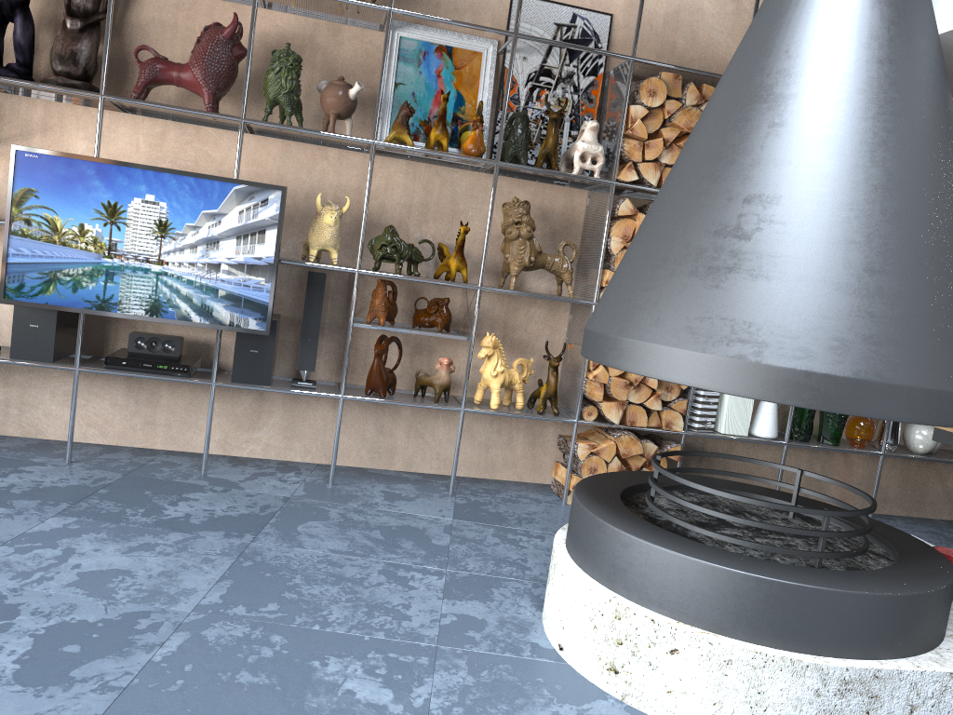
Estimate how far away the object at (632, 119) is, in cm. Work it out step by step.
Edge pixels: (622, 132), (648, 108)
Actual size ≈ 16.9 cm
Size in pixels = √((648 - 622)² + (132 - 108)²) = 35 px
Focal length ≈ 830 px
Distance = focal length × actual size / size in pixels = 830 × 16.9 / 35 = 400.8 cm
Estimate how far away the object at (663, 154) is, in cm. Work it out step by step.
Edge pixels: (644, 144), (680, 151)
Actual size ≈ 18.1 cm
Size in pixels = √((680 - 644)² + (151 - 144)²) = 37 px
Distance = focal length × actual size / size in pixels = 830 × 18.1 / 37 = 406.0 cm
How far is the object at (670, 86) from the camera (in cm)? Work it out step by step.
Edge pixels: (639, 88), (682, 76)
Actual size ≈ 21.7 cm
Size in pixels = √((682 - 639)² + (88 - 76)²) = 45 px
Distance = focal length × actual size / size in pixels = 830 × 21.7 / 45 = 400.2 cm
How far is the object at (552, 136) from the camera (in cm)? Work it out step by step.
Edge pixels: (554, 92), (542, 167)
Actual size ≈ 36.1 cm
Size in pixels = √((554 - 542)² + (167 - 92)²) = 76 px
Distance = focal length × actual size / size in pixels = 830 × 36.1 / 76 = 394.2 cm
